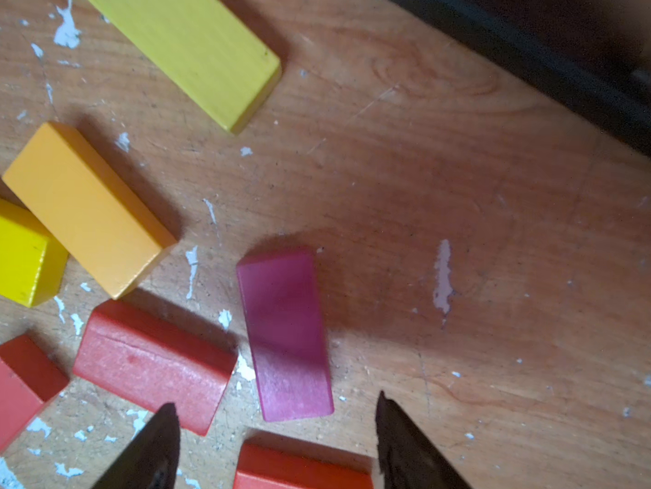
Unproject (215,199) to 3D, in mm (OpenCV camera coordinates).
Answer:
(-45, -17, 121)

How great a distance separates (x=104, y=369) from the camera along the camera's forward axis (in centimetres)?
11.0

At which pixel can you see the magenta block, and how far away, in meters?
[283,331], 0.114 meters

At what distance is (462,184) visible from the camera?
0.128m

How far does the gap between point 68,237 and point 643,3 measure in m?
0.201

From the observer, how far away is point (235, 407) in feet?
0.442

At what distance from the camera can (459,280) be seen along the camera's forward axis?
5.26 inches

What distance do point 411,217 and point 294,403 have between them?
3.22 inches

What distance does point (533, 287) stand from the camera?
136 mm

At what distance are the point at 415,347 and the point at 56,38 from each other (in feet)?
0.608

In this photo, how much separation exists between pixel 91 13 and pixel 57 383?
14.5cm

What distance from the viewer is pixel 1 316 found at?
12.0 centimetres

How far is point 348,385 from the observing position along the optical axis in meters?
0.137

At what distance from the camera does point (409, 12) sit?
0.388 feet

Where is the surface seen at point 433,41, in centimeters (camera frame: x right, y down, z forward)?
(3.8, -7.0, 12.0)

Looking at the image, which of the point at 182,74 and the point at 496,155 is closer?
the point at 182,74

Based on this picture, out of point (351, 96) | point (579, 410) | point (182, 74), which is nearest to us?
point (182, 74)

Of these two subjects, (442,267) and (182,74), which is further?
(442,267)
